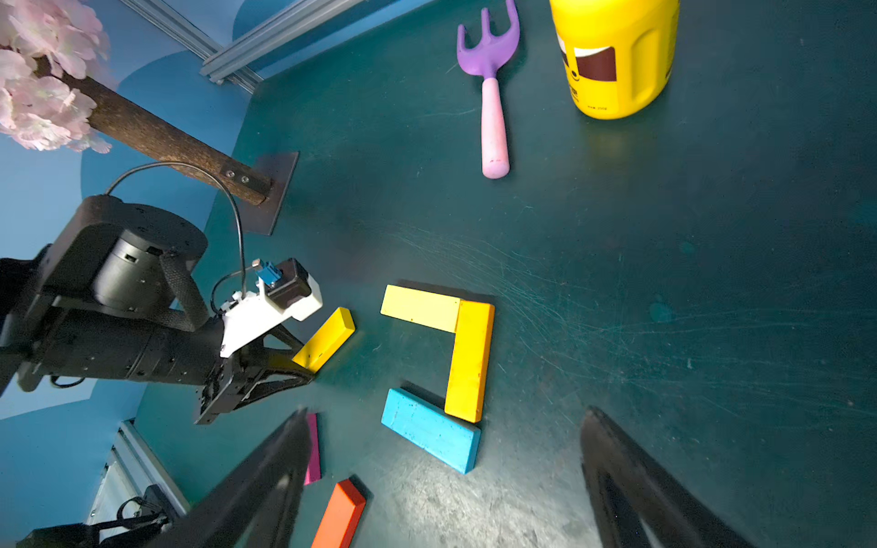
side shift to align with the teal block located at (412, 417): 2 centimetres to the left
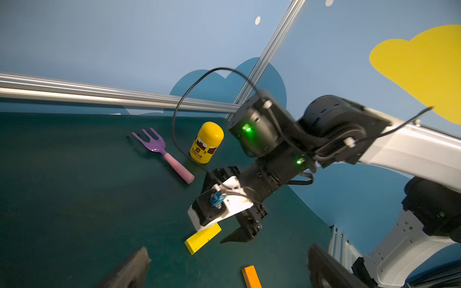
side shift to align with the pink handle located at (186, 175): 11 centimetres to the left
